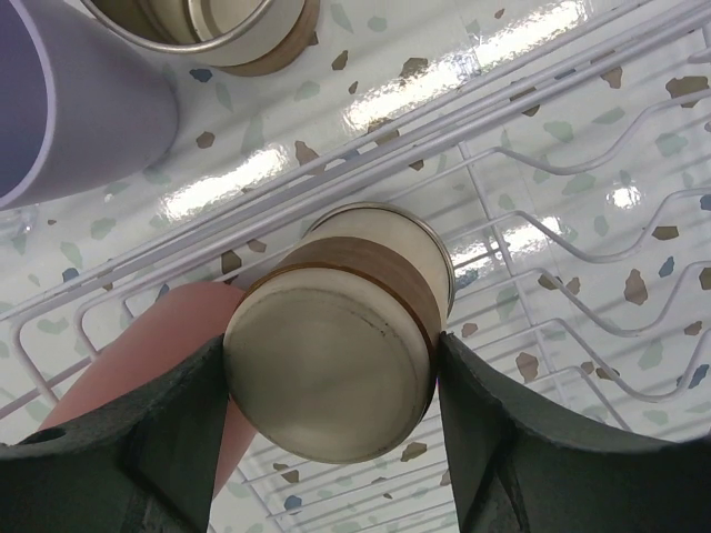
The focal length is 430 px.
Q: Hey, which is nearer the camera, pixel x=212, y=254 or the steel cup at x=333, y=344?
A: The steel cup at x=333, y=344
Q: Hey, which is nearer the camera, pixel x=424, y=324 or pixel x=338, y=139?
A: Pixel x=424, y=324
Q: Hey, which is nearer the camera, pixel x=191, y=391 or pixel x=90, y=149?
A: Pixel x=191, y=391
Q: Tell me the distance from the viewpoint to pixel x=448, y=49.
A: 20.8 cm
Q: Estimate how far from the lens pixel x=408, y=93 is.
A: 21.4 cm
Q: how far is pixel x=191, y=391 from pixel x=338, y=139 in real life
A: 15.6 cm
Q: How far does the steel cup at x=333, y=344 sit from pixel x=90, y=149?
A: 10.7 cm
